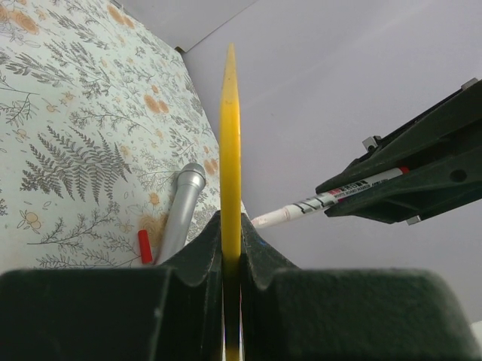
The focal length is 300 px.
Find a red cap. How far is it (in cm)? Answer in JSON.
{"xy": [146, 255], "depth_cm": 35.9}
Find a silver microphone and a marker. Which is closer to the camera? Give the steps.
Silver microphone: at (191, 177), depth ≈ 48.3 cm
Marker: at (321, 201), depth ≈ 18.7 cm
Depths: 18.7 < 48.3
Closer: marker
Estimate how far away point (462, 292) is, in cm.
60.6
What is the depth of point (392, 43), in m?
0.659
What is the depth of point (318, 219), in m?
0.715
